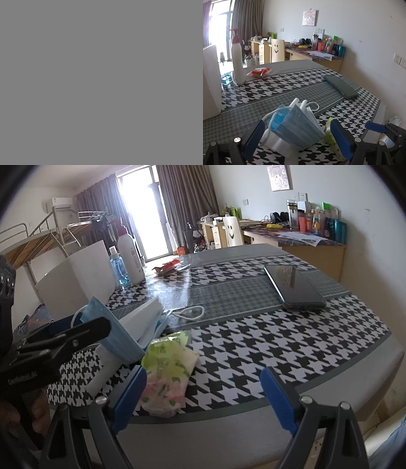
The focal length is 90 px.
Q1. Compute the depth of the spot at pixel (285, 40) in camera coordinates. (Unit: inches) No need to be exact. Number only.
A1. 75

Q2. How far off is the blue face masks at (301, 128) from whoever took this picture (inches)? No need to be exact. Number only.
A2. 4

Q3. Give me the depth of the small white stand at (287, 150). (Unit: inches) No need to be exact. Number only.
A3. 4

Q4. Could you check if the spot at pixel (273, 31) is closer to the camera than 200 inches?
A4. yep

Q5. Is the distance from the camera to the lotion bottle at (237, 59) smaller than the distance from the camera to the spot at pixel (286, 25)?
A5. yep

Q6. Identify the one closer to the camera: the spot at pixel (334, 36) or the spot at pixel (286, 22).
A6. spot at pixel (334, 36)

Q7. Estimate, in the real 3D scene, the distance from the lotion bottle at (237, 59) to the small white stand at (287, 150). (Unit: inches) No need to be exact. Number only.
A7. 11

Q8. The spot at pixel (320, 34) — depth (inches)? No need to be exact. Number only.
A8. 46

